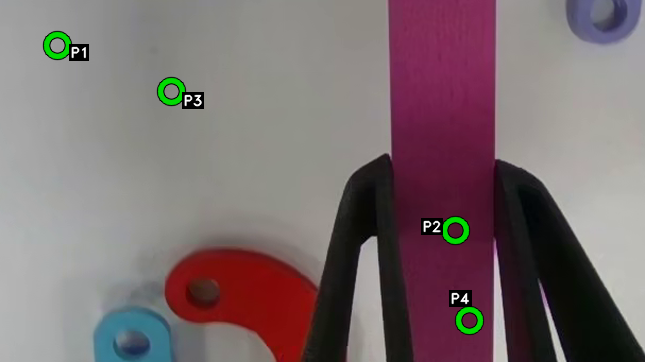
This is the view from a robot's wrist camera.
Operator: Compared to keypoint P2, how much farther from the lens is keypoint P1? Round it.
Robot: 2 inches
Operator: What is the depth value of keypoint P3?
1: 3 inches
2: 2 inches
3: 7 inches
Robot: 3
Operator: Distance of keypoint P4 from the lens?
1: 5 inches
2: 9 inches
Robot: 1
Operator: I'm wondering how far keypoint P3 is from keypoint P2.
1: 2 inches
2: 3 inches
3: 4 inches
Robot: 3
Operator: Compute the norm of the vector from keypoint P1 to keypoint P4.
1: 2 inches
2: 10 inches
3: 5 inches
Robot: 3
